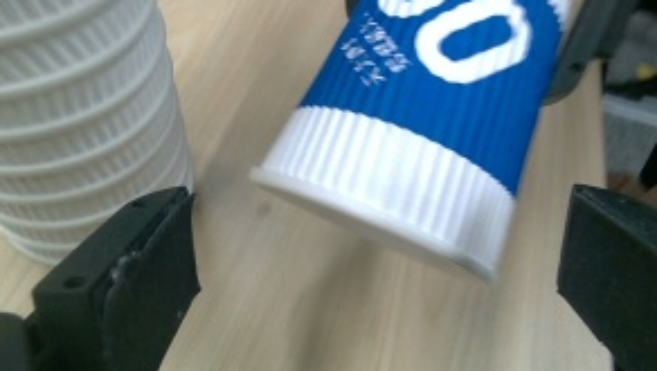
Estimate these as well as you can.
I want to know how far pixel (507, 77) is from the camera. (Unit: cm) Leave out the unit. 12.2
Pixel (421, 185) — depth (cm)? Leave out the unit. 11.1
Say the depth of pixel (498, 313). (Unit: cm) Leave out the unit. 19.7
